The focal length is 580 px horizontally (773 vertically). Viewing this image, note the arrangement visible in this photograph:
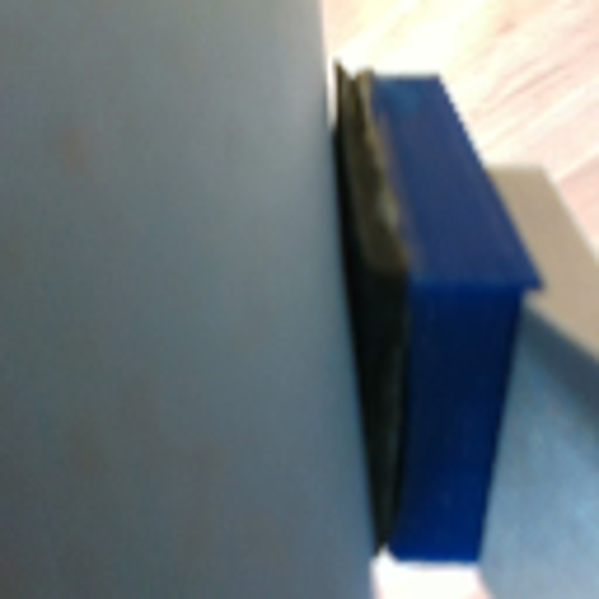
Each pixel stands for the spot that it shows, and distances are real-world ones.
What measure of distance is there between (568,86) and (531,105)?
0.69 inches

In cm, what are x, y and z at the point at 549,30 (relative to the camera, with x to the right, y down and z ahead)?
(11.3, -9.1, 26.5)

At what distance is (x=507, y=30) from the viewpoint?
26.5 cm

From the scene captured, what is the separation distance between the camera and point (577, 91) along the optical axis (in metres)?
0.28

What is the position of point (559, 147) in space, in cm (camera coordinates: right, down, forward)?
(12.8, -5.6, 28.8)

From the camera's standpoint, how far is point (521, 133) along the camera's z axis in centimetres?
28.5

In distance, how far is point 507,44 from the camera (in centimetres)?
26.7

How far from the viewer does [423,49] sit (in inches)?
10.53

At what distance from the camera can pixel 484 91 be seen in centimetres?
27.6

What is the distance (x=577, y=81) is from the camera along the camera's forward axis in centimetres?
27.4

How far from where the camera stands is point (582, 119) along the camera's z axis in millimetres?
282

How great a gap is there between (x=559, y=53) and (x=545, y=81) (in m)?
0.01

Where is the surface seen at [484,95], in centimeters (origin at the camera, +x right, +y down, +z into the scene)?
(8.7, -7.2, 27.7)

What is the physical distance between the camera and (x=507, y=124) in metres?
0.28
